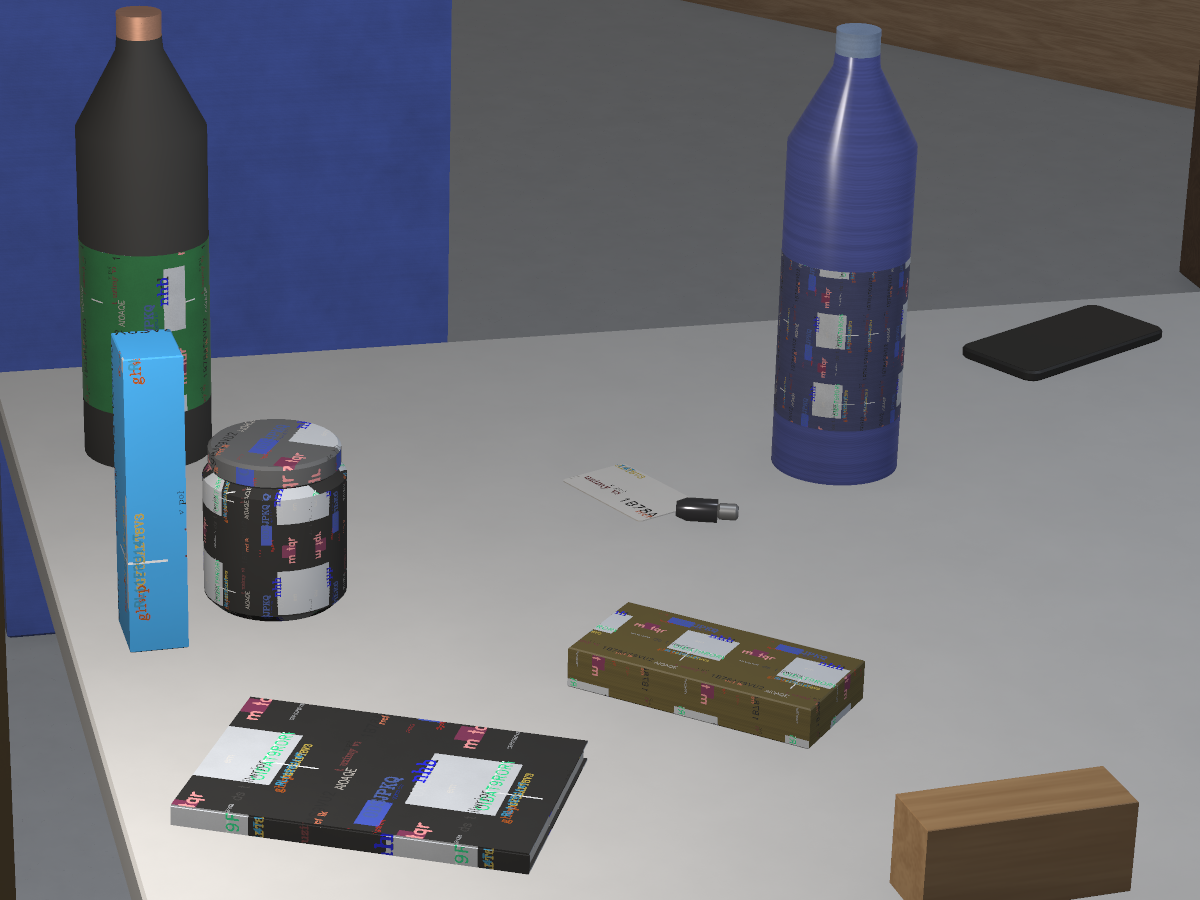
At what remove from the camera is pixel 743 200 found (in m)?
5.383

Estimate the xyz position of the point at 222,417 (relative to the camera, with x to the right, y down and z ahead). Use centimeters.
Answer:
(-26.9, -2.3, 245.8)

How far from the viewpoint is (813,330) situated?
92.03 inches

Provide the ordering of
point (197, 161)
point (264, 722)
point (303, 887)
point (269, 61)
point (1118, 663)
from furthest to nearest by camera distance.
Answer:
point (269, 61)
point (197, 161)
point (1118, 663)
point (264, 722)
point (303, 887)

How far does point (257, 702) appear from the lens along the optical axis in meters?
2.015

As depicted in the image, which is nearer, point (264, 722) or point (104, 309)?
point (264, 722)

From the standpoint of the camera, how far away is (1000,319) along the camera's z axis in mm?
2694

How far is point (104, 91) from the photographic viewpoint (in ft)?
7.504

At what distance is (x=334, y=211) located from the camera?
3763 millimetres

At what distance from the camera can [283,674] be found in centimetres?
207.8

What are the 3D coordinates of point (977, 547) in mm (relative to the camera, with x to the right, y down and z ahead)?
(249, 64, 2283)

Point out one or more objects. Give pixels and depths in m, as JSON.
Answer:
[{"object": "block", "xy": [1016, 839], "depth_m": 1.825}, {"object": "box", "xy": [150, 489], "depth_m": 2.062}]

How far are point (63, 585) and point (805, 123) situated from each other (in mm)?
579

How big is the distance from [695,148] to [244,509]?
357.3 centimetres

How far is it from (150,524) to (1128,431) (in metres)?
0.771

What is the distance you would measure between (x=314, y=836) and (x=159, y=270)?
1.836 feet

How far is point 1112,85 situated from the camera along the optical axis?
599.6 centimetres

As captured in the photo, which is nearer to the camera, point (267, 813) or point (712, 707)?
point (267, 813)
